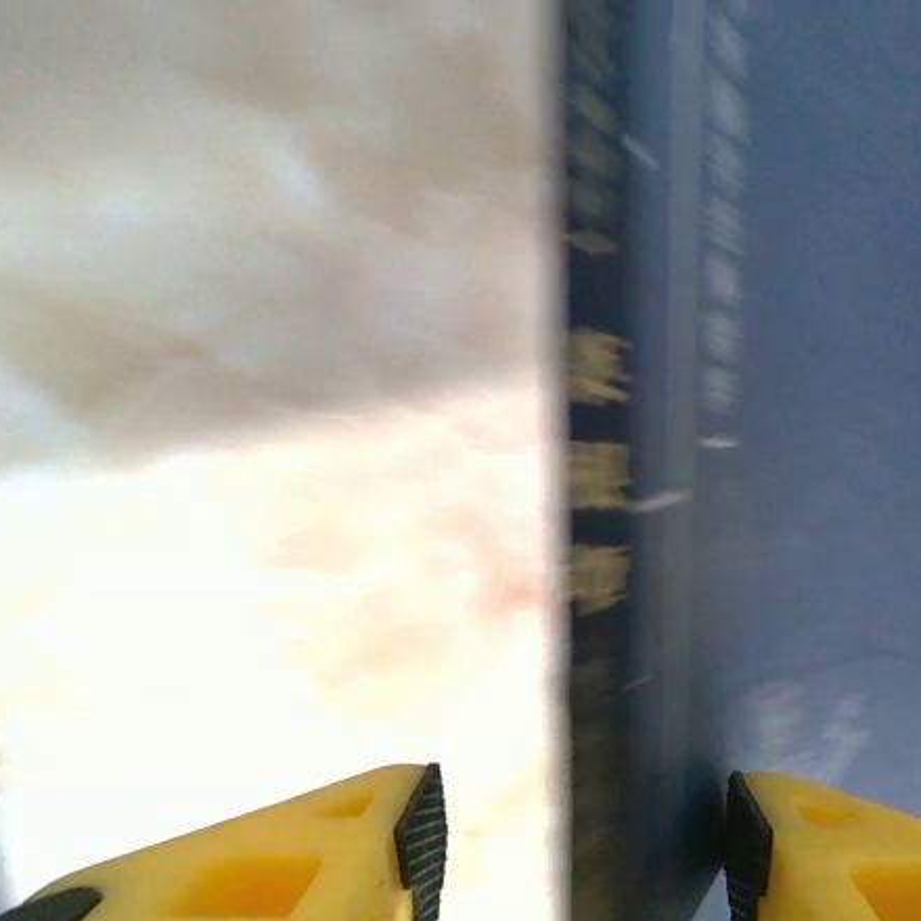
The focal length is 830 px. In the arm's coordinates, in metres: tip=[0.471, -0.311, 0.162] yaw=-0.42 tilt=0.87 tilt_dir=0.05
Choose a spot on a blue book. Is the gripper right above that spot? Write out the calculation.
Blue book: at (855, 229)
Going straight down, the gripper lands at: (585, 810)
Gap right in the picture ≈ 0.037 m
Gap up in the picture ≈ 0.068 m
Picture right, in the arm's axes = (cos(yaw), sin(yaw)) = (cos(-0.42), sin(-0.42)) = (0.913, -0.408)
Picture up, in the arm's axes = (-sin(yaw), cos(yaw)) = (0.408, 0.913)
Move = gap right × picture right + gap up × picture up = 0.037 × (0.913, -0.408) + 0.068 × (0.408, 0.913) = (0.062, 0.047) m
Target = tip + move = (0.471, -0.311) + (0.062, 0.047) = (0.533, -0.264) m
Distance to move = √(0.062² + 0.047²) = 0.078 m
Lined up (within 0.02 m)? 0.078 ≥ 0.02, so no
